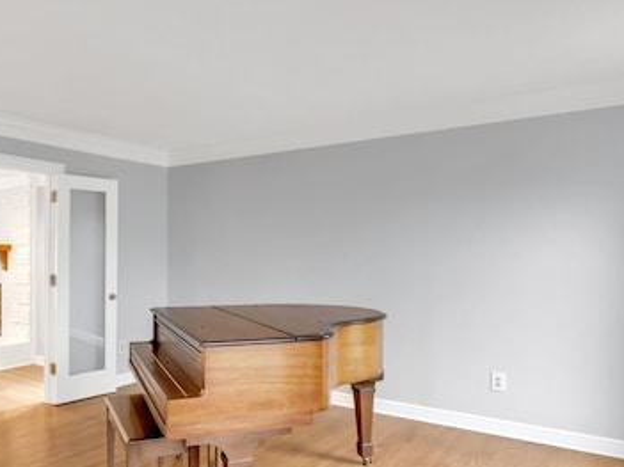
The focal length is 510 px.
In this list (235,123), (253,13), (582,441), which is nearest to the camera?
(253,13)

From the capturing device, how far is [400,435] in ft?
12.6

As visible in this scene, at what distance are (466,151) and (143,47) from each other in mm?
2532

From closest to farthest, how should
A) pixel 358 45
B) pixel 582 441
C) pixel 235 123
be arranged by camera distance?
pixel 358 45, pixel 582 441, pixel 235 123

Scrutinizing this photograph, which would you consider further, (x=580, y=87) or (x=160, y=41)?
(x=580, y=87)

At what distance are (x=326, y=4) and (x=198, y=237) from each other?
3.37 meters

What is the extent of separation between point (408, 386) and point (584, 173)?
6.50ft

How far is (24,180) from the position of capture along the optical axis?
6.15 m

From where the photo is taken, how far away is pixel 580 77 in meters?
3.61

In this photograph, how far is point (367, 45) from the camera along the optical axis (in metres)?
2.91

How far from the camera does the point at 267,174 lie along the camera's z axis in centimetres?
500

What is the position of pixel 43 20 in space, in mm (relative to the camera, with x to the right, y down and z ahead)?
(-1292, -1025, 2328)

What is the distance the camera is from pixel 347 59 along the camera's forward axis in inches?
122

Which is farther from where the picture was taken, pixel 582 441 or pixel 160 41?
pixel 582 441

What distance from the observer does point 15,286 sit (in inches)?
243

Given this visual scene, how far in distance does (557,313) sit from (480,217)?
2.75ft

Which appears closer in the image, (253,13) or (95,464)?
(253,13)

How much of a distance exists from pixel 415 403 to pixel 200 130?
2980mm

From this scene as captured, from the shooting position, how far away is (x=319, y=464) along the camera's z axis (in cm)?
323

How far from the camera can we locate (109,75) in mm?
3098

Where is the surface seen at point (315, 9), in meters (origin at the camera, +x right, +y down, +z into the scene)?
(0.00, -1.03, 2.44)

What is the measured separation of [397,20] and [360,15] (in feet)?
0.66

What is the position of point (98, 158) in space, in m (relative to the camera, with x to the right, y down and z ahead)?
(-2.09, -0.73, 4.76)
